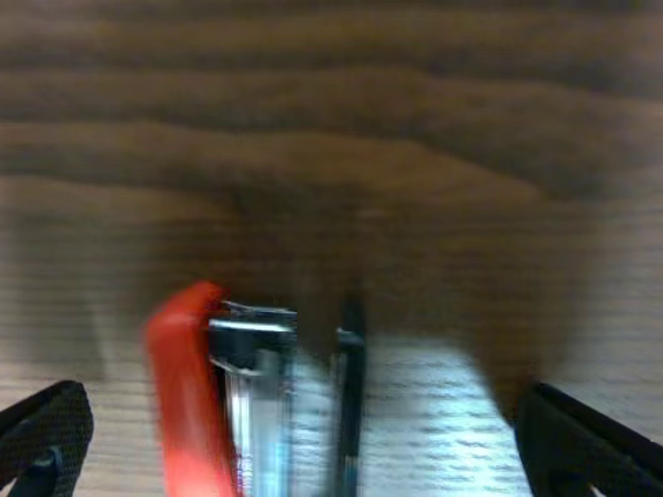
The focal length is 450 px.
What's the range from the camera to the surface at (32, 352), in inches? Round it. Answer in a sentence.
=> Measured from the camera, the surface at (32, 352) is 4 in away.
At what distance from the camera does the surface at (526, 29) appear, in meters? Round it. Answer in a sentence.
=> Looking through the camera, the surface at (526, 29) is about 0.08 m away.
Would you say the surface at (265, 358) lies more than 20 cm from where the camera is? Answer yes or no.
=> No.
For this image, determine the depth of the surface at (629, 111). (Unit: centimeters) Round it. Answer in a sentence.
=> The surface at (629, 111) lies at roughly 8 cm from the camera.
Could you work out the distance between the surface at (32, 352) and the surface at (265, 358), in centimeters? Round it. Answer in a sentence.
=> distance from the surface at (32, 352) to the surface at (265, 358) is roughly 6 cm
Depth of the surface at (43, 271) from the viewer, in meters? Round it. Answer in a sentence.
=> Seen from the camera, the surface at (43, 271) lies at a depth of 0.10 m.
